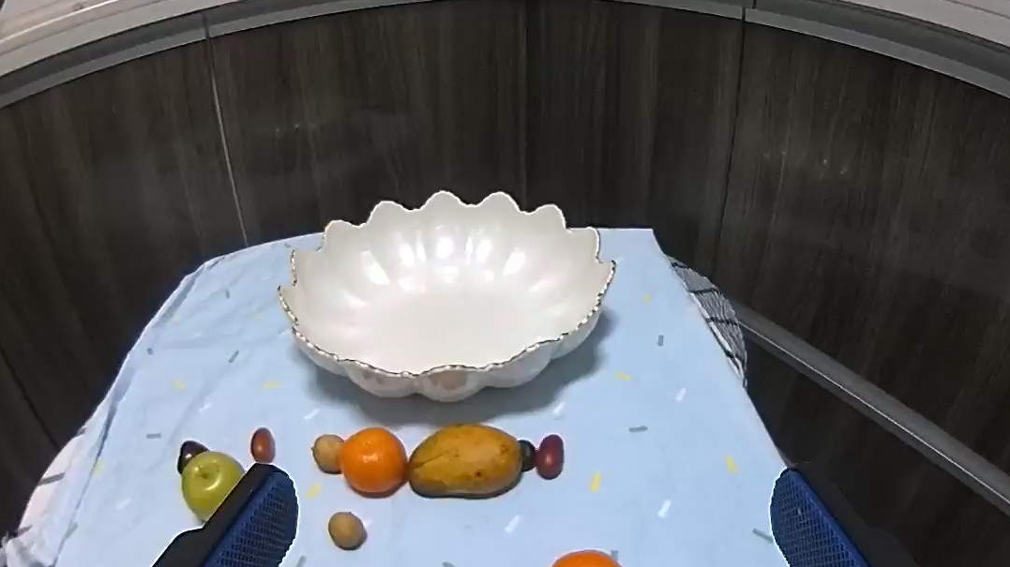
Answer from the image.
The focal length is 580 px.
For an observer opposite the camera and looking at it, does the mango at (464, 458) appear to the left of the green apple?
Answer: yes
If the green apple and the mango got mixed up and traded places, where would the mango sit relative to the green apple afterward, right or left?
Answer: left
